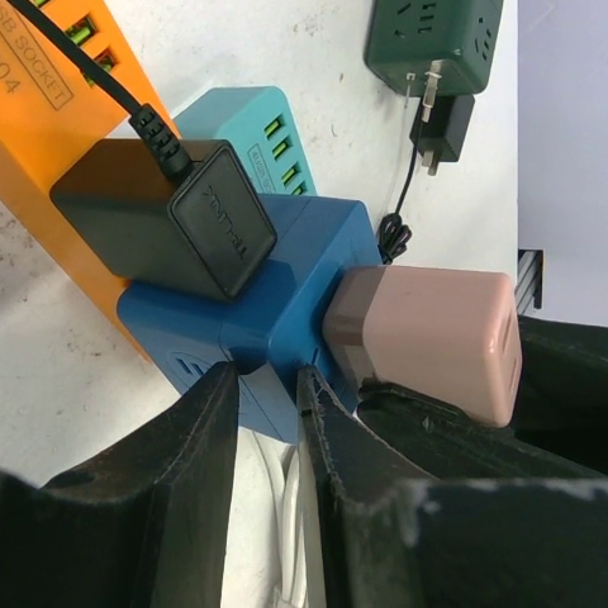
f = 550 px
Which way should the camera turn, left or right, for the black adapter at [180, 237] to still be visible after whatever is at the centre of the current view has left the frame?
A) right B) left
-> B)
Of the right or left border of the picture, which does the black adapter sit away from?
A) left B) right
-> B)
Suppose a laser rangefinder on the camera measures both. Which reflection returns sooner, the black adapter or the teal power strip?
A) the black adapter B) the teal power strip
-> A)
